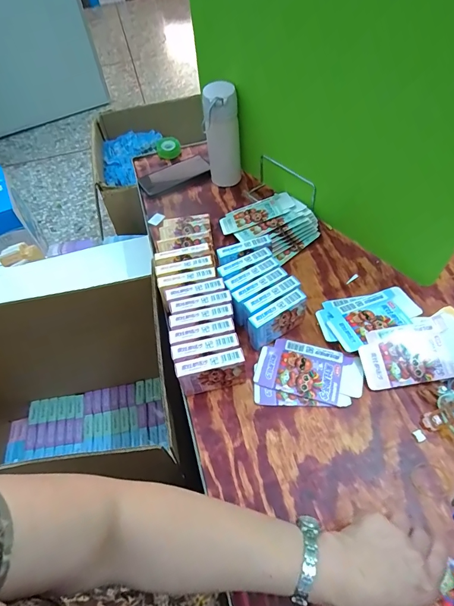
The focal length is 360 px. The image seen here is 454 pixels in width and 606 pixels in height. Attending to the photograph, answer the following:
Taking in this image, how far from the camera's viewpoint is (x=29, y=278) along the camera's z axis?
3.807ft

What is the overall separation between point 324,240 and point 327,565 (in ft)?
1.71

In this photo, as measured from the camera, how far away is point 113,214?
105.4 cm

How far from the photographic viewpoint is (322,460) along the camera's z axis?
45.9 cm

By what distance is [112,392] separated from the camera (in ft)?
3.25

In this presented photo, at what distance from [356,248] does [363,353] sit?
9.04 inches

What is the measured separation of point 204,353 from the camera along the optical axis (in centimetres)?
49.0

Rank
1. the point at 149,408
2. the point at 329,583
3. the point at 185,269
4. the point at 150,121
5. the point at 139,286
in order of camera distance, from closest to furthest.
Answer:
1. the point at 329,583
2. the point at 185,269
3. the point at 139,286
4. the point at 149,408
5. the point at 150,121

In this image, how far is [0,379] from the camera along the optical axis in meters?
0.89

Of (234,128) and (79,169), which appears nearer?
(234,128)

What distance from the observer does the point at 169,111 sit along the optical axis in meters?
1.22

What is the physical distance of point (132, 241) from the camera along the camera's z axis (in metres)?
1.03

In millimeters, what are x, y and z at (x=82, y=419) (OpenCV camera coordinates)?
(-384, 311, 960)

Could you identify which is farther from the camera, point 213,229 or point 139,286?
point 213,229

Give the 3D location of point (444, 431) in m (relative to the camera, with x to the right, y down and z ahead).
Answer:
(0.281, 0.167, 0.467)

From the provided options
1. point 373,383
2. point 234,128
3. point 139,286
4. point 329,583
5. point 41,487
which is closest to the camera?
point 41,487

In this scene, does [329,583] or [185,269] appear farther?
[185,269]

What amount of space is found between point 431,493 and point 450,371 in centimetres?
16.7

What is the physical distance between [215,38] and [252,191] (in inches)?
12.54

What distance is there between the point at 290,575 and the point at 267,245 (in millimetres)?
440

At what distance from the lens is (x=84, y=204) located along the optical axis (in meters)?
1.79

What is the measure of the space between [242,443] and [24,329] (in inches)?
20.36

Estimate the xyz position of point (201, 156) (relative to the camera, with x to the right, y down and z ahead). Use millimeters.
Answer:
(-60, -349, 863)
